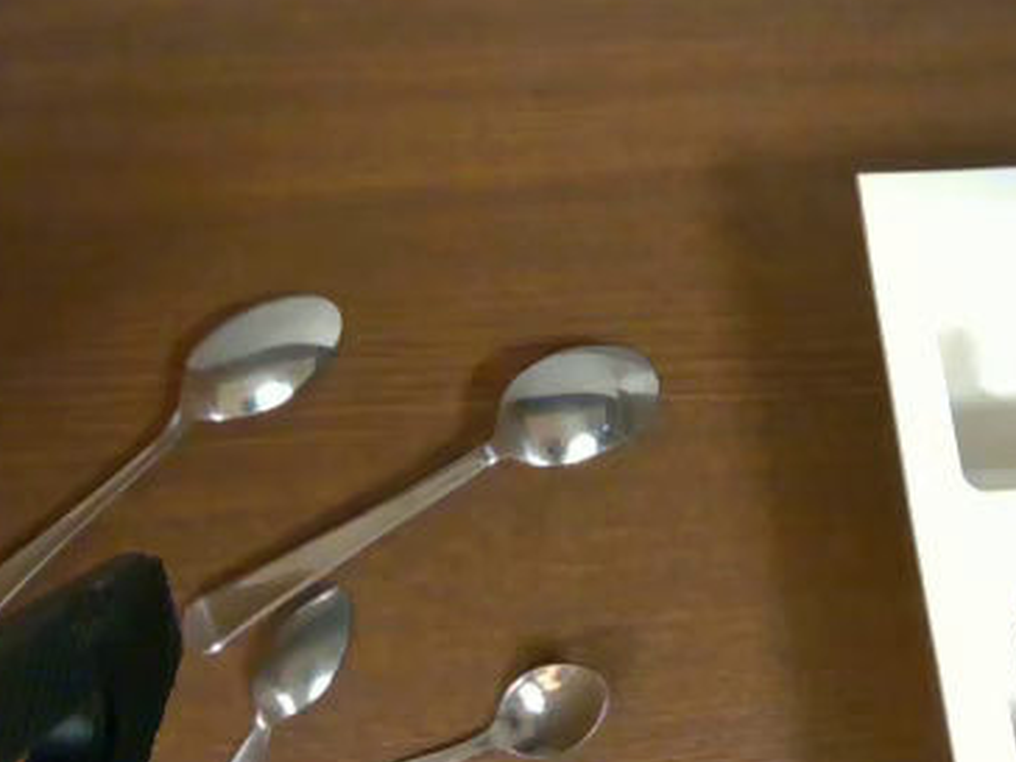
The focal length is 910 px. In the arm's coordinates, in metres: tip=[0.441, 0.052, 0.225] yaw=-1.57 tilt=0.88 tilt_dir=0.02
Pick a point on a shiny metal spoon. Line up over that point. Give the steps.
Shiny metal spoon: pixel (266, 347)
Going straight down, the gripper lands at: (621, 660)
Gap right in the image ≈ -0.135 m
Gap up in the image ≈ 0.109 m
Image right, in the arm's axes = (cos(yaw), sin(yaw)) = (cos(-1.57), sin(-1.57)) = (0.001, -1.000)
Image up, in the arm's axes = (-sin(yaw), cos(yaw)) = (1.000, 0.001)
Move = gap right × image right + gap up × image up = -0.135 × (0.001, -1.000) + 0.109 × (1.000, 0.001) = (0.109, 0.135) m
New position = tip + move = (0.441, 0.052) + (0.109, 0.135) = (0.550, 0.187) m
Distance to move = √(0.109² + 0.135²) = 0.174 m
Lined up already (within 0.02 m)? 0.174 ≥ 0.02, so no
